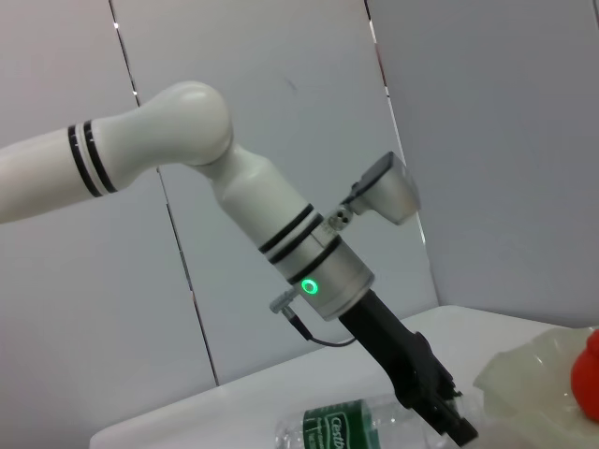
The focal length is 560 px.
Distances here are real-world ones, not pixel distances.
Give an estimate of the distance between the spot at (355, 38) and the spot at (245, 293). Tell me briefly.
Roughly 46.3 cm in a straight line.

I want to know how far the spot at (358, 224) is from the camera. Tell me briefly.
Close to 97.2 cm.

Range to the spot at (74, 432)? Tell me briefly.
I'd say 82.5 cm.

